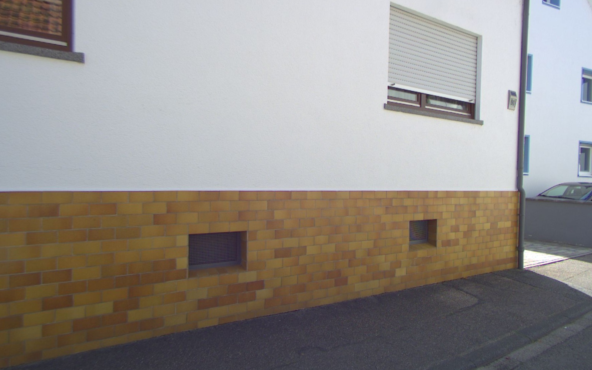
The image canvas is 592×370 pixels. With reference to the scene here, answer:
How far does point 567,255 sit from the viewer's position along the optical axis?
23.4 feet

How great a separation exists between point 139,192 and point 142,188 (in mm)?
40

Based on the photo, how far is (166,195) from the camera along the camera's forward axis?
124 inches

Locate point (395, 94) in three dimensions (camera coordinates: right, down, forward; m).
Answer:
(1.44, -1.27, 5.08)

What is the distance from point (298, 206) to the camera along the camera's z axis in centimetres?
385

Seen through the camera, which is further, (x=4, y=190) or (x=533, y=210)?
(x=533, y=210)

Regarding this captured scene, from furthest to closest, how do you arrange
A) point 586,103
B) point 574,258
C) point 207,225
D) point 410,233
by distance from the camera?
point 586,103 > point 574,258 > point 410,233 > point 207,225

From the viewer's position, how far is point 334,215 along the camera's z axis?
4.07m

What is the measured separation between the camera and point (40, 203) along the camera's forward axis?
2655 millimetres

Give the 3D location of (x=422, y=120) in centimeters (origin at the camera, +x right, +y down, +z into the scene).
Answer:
(174, -86, 482)

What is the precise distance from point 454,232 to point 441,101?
202 centimetres

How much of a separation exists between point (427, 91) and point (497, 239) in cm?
269

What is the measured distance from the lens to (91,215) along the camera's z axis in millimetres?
2839

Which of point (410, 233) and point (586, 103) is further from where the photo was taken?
point (586, 103)

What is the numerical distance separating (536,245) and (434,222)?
15.6 feet

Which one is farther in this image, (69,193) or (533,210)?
(533,210)

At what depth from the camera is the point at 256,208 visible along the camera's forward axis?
3.60 metres

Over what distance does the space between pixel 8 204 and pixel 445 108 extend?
5.20m

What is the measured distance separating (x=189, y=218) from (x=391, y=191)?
2.58 meters

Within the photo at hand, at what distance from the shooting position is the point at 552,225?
29.8 feet

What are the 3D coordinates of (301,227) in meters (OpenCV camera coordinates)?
(0.06, 0.45, 3.87)

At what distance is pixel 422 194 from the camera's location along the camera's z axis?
16.0 ft

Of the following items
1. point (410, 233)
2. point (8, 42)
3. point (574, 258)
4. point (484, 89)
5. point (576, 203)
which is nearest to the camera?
point (8, 42)
